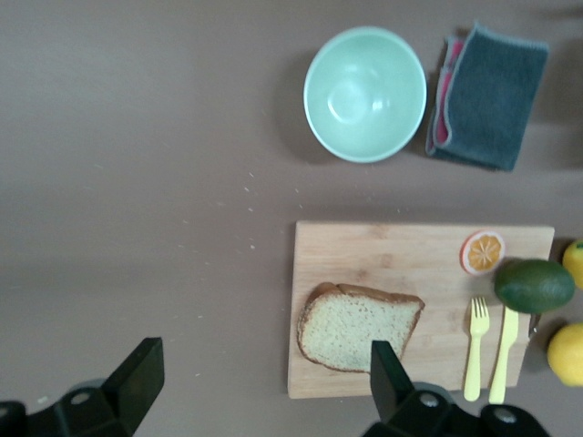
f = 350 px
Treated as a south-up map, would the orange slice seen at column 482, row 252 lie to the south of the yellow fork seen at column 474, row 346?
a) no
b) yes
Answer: b
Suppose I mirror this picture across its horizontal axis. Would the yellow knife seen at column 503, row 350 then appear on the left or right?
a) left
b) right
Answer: b
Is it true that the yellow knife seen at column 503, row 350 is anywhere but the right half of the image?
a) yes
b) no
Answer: b
